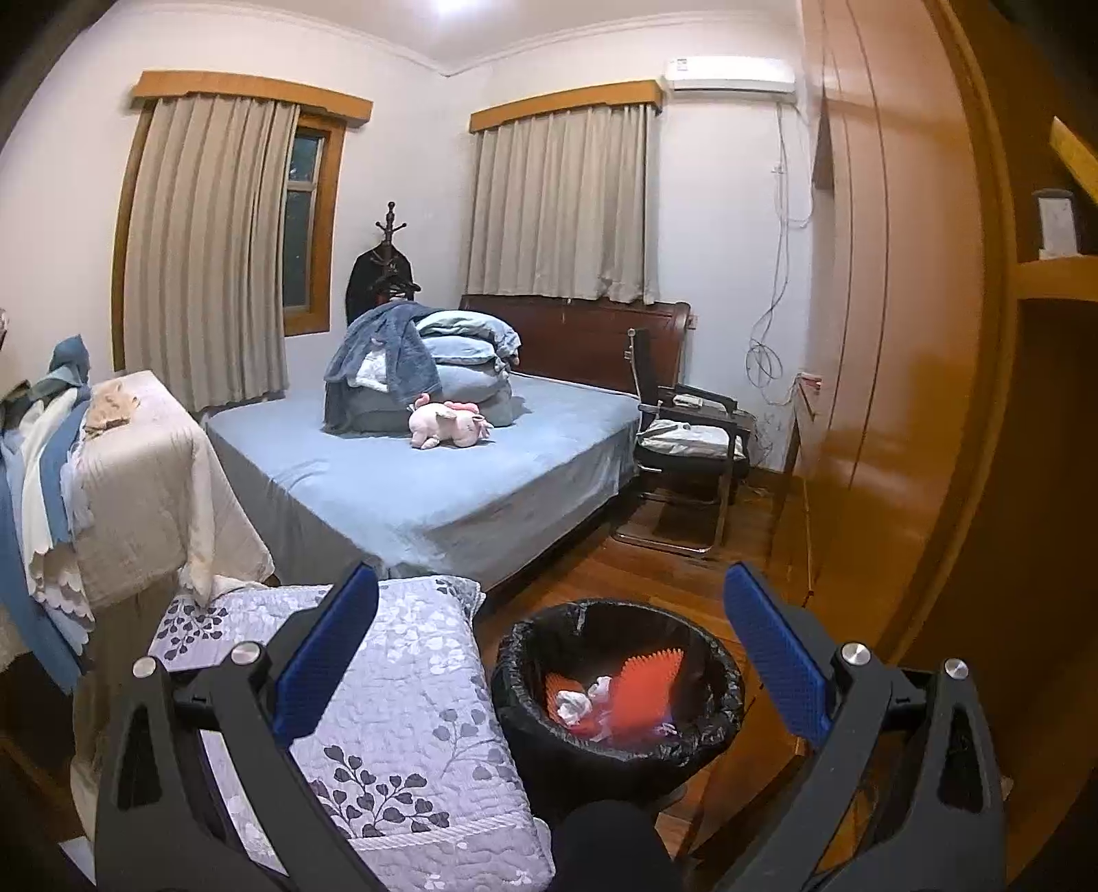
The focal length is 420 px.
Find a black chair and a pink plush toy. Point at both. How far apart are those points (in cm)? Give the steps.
Black chair: pixel (694, 447), depth: about 162.8 cm
Pink plush toy: pixel (450, 426), depth: about 151.0 cm
Offset across the image: about 94.3 cm
Depth offset = 162.8 - 151.0 = 11.8 cm
Straight-line distance = sqrt(offset across the image^2 + depth offset^2) = sqrt(94.3^2 + 11.8^2) = 95.0 cm
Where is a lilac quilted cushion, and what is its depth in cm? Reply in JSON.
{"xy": [385, 699], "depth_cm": 46.7}
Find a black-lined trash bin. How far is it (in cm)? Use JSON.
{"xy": [617, 694], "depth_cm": 57.2}
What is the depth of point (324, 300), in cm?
261.5
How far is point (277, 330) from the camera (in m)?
2.250
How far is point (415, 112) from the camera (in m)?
2.479
